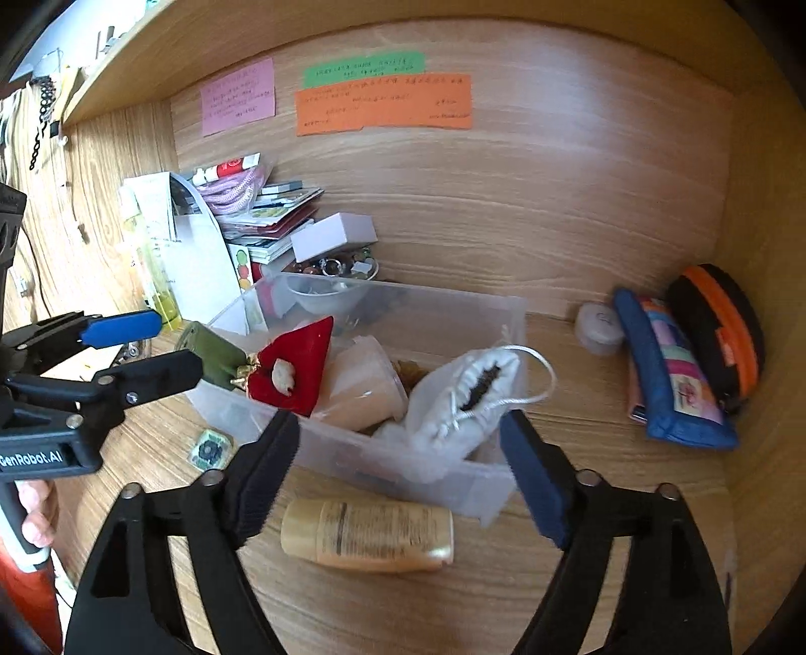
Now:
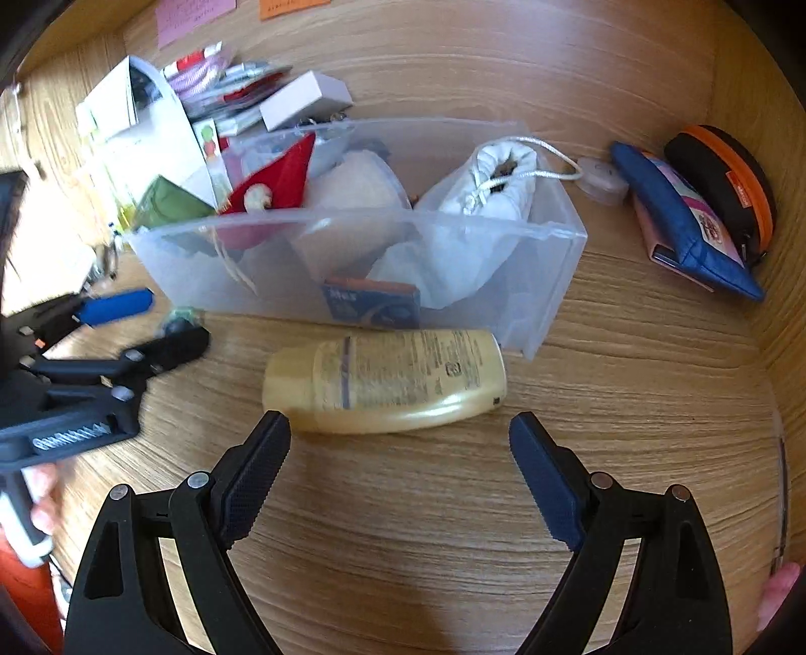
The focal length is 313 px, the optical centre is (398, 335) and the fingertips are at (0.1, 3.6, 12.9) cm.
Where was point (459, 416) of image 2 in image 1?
[416, 569]
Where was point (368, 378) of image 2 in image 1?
[355, 538]
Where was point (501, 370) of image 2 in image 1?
[450, 544]
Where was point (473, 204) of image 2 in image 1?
[446, 431]
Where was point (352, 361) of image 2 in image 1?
[346, 524]
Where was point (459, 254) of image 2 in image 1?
[431, 464]
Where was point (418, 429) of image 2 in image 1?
[386, 572]
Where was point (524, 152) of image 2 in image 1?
[508, 360]
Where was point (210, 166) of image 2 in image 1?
[244, 290]
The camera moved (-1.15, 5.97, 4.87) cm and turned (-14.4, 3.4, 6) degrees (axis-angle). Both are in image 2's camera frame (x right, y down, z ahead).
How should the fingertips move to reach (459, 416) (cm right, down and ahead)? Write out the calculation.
Same point in image 1: (416, 569)
Lens distortion: too large to triangulate
Depth ≈ 12.1 cm
Right of the camera ≈ 2.5 cm
Down from the camera ≈ 3.3 cm
Offset = (right, down, depth) - fingertips = (2.5, 3.3, 12.1) - (0.1, 3.6, 12.9) = (2.4, -0.3, -0.8) cm
If I closed now, would that point be between the fingertips? maybe
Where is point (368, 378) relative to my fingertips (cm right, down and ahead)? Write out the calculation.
Same point in image 1: (355, 538)
Lens distortion: too large to triangulate
Depth ≈ 12.3 cm
Right of the camera = (x - centre x) · depth / focal length = (368 - 398) · 12.3 / 313 = -1.2 cm
Down from the camera = (y - centre y) · depth / focal length = (378 - 335) · 12.3 / 313 = 1.7 cm
Offset = (right, down, depth) - fingertips = (-1.2, 1.7, 12.3) - (0.1, 3.6, 12.9) = (-1.3, -1.9, -0.6) cm
If I closed now, would that point be between the fingertips? no
